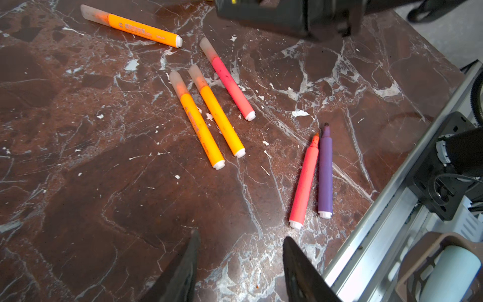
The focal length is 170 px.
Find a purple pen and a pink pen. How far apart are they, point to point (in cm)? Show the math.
Purple pen: pixel (326, 141), depth ~ 23.2 cm
Pink pen: pixel (235, 92), depth ~ 23.1 cm
Gap in the image plane ~ 13.8 cm
Depth gap = 23.2 - 23.1 = 0.1 cm
Distance = sqrt(gap in the image plane**2 + depth gap**2) = sqrt(13.8**2 + 0.1**2) = 13.8 cm
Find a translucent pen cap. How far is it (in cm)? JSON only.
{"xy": [94, 15], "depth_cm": 23.2}
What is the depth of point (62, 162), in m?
0.18
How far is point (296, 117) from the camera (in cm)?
25.2
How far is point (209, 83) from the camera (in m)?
0.24
